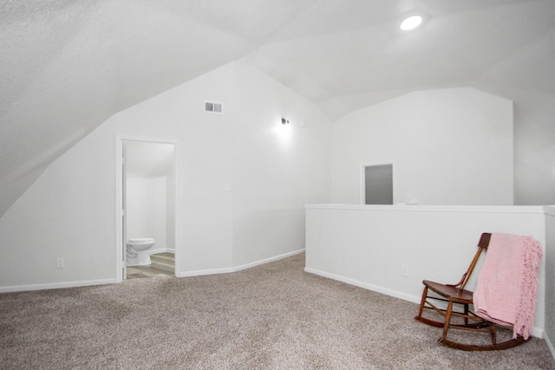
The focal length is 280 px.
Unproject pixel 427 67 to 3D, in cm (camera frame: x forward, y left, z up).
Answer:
(404, -218, 171)

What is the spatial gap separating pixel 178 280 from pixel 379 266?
245cm

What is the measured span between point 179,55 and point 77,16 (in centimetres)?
144

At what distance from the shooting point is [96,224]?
340 cm

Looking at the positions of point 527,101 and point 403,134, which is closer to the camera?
point 527,101

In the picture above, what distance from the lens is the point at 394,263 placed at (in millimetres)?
2980

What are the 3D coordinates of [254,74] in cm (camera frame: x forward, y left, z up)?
(430, 35, 171)

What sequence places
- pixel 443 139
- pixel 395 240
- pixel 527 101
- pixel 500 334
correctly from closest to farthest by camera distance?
pixel 500 334, pixel 395 240, pixel 527 101, pixel 443 139

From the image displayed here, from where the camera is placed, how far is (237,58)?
3842 mm

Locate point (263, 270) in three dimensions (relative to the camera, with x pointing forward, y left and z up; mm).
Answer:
(3998, 205, -1232)

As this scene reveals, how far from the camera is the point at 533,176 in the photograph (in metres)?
4.13

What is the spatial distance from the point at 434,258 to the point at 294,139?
3.16 meters

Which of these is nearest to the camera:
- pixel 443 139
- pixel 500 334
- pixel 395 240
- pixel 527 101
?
pixel 500 334

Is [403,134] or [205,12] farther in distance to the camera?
[403,134]

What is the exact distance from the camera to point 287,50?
376 centimetres

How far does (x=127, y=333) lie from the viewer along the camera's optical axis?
216 cm

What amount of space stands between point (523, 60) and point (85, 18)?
4479 mm

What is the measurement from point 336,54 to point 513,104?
290cm

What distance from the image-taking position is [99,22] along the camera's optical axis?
1.60 meters

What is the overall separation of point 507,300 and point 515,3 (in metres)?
2.72

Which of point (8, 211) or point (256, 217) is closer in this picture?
point (8, 211)

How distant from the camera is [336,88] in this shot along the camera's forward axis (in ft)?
16.3

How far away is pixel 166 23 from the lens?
212cm
